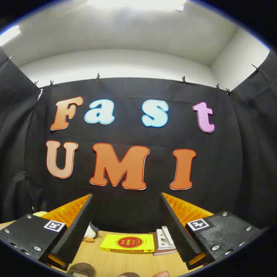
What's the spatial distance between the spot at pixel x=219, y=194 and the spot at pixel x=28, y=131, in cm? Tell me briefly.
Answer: Just about 171.6cm.
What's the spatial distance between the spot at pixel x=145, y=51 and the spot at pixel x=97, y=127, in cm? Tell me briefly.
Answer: Just about 200.4cm.
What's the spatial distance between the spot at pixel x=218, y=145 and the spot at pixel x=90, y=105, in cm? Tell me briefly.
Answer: Just about 101.5cm.
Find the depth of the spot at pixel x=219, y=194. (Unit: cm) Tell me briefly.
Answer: Roughly 66.7cm.
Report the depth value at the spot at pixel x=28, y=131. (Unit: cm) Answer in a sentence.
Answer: I'd estimate 86.2cm.
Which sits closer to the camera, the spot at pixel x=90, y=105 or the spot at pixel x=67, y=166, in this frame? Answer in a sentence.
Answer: The closer one is the spot at pixel x=67, y=166.
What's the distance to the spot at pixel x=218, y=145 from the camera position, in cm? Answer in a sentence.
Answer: Its depth is about 76.7cm.
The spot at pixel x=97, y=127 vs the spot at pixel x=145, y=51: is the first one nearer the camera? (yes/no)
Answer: Yes
